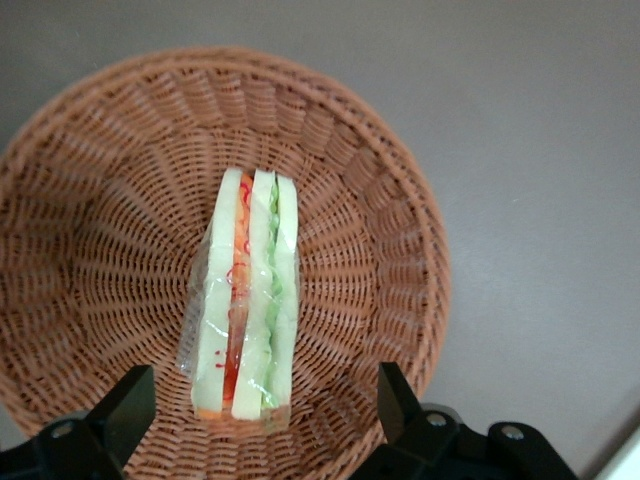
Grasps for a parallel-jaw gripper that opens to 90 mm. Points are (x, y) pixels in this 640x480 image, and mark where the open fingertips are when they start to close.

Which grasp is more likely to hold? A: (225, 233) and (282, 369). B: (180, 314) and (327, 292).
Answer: B

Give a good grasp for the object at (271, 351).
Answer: [[190, 294], [317, 300]]

